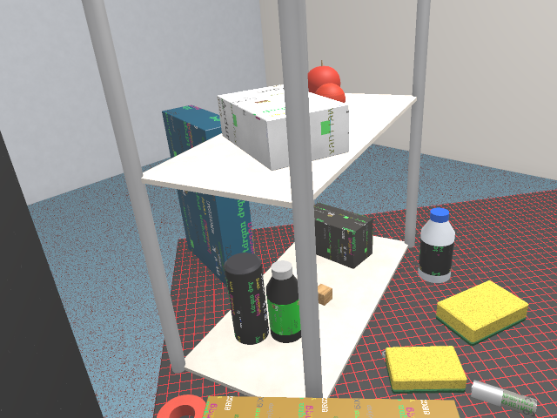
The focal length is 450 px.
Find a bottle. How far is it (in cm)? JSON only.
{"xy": [436, 247], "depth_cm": 75.0}
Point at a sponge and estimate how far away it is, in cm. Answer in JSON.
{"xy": [481, 312], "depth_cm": 65.7}
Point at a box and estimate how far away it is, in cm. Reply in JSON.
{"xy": [342, 235], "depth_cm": 81.2}
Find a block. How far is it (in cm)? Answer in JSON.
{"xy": [324, 294], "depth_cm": 72.8}
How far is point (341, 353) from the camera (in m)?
0.641
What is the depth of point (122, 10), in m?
3.519
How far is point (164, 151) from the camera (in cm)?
412.6
